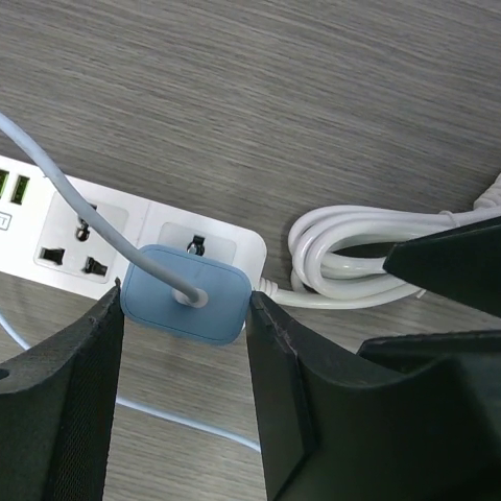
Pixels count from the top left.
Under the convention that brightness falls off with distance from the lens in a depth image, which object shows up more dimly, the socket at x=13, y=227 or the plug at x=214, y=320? the socket
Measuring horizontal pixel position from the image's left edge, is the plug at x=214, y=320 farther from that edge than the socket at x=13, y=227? yes
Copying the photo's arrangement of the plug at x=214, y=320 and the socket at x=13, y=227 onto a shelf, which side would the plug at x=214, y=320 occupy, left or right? right
